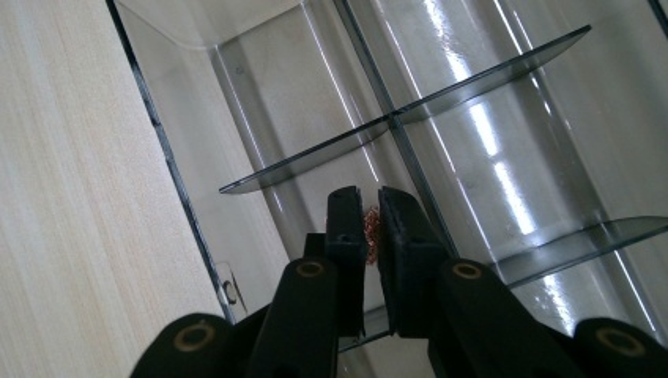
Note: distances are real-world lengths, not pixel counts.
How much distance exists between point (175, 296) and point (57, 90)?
0.102 metres

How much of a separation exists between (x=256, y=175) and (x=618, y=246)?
0.107 metres

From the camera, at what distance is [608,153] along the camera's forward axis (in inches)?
4.52

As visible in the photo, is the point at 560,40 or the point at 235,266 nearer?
the point at 560,40

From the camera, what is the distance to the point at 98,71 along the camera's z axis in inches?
5.63

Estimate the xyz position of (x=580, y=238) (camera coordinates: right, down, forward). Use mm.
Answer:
(85, 17, 116)

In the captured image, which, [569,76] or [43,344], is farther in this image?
[43,344]

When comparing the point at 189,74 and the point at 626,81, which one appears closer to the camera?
the point at 626,81

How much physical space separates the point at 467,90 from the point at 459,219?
4.4cm

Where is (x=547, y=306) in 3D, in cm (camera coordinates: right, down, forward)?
(7.4, 4.0, 11.7)

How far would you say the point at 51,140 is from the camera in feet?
0.477

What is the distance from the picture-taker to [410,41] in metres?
0.124

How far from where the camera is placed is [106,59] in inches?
5.61

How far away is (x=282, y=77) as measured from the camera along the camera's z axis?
130 millimetres

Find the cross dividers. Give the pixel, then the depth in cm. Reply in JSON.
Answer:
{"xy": [315, 155], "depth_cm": 11.4}

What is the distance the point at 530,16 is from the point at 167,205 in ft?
0.499

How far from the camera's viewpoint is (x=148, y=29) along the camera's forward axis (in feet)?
0.459

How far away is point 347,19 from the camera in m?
0.126
